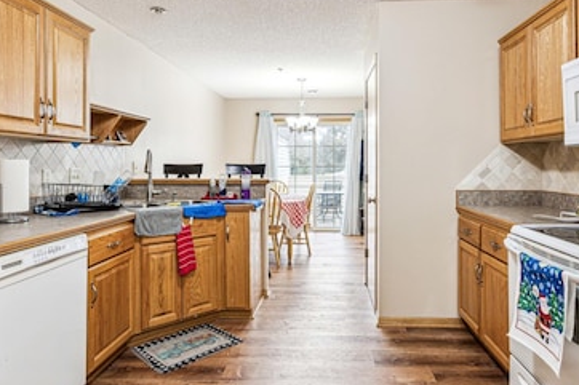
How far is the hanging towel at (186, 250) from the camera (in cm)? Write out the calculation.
Edges: (183, 225), (188, 276)
True span ≈ 35.2 cm
Span in pixels = √((188 - 183)² + (276 - 225)²) = 51 px
Focal length ≈ 430 px
Depth = focal length · true span / span in pixels = 430 · 35.2 / 51 = 296.8 cm
